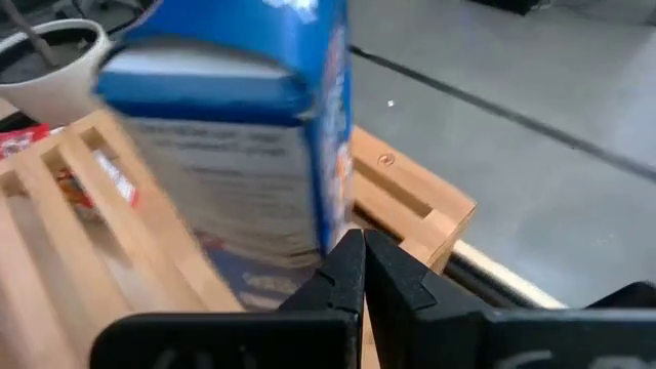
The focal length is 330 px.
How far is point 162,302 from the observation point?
0.505ft

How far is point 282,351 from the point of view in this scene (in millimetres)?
35

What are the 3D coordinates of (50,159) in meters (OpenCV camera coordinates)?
(-0.194, -0.017, 0.227)

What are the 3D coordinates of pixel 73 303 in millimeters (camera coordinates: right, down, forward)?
(-127, 58, 161)

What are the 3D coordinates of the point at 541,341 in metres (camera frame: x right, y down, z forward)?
(0.022, 0.017, 0.035)

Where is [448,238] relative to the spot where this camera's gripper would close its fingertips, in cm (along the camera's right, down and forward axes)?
(4.8, 0.9, 6.0)

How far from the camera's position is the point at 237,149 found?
0.068m

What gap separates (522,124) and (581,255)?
651mm

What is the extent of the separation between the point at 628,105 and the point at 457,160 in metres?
0.911

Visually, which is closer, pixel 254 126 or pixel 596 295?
pixel 254 126

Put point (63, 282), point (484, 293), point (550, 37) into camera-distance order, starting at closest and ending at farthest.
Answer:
point (63, 282), point (484, 293), point (550, 37)

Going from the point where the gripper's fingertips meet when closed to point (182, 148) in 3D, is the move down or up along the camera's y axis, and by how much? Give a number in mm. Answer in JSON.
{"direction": "up", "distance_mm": 26}

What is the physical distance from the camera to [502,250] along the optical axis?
118.1 cm

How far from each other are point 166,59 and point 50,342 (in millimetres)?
161

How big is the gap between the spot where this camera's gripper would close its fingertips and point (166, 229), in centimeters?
12.3

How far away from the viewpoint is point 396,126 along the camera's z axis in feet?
5.156

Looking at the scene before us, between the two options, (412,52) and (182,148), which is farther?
(412,52)

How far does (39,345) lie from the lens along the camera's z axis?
0.486ft

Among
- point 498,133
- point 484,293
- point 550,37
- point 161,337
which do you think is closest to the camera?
point 161,337

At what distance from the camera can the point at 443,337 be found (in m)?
0.047

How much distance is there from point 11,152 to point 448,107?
1.624 metres

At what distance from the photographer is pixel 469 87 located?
1.707 m

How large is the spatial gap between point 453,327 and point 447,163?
1465mm

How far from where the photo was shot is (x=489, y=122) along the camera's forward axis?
1.551 meters

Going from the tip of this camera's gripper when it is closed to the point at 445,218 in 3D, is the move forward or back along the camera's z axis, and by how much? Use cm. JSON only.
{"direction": "forward", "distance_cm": 6.4}

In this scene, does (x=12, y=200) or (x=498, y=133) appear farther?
(x=498, y=133)

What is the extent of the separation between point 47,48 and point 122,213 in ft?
1.051
